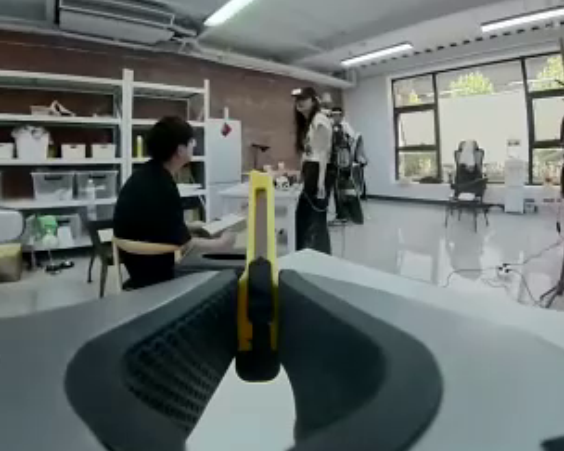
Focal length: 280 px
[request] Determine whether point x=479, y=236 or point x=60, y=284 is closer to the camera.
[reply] Point x=60, y=284.
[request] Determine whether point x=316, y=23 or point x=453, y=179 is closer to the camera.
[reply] Point x=316, y=23.
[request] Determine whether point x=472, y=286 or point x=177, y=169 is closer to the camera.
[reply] Point x=177, y=169.
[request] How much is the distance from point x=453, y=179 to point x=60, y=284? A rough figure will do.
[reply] 5.5 m.
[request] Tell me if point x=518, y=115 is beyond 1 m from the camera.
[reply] Yep.
